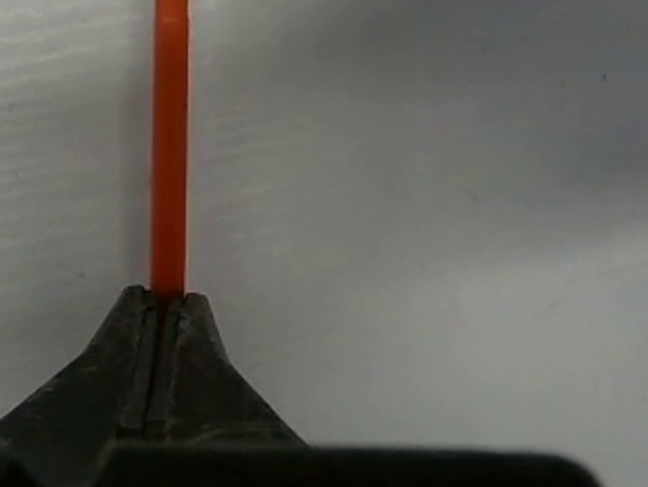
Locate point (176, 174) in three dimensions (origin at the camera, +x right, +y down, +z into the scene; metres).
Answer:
(-0.028, -0.013, 0.153)

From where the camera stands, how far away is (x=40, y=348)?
161mm

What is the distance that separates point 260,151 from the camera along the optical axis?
0.528 feet

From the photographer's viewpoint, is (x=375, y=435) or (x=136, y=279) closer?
(x=136, y=279)

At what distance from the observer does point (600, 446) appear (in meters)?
0.21

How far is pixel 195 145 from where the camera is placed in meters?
0.16

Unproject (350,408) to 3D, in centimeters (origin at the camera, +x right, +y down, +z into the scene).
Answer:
(0.5, 3.7, 18.6)

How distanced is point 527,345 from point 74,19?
0.12 metres

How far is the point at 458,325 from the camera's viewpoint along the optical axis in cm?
18.7

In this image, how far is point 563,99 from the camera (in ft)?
0.58

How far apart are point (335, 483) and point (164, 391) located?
2.51 inches

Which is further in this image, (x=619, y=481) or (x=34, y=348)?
(x=619, y=481)

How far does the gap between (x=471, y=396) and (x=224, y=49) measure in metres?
0.10

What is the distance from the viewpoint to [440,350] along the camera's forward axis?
18.8 centimetres

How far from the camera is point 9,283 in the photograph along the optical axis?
154mm

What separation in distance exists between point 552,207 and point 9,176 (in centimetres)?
11.3

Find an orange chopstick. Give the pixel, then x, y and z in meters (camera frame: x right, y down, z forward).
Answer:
(168, 3), at (-0.028, -0.043, 0.142)
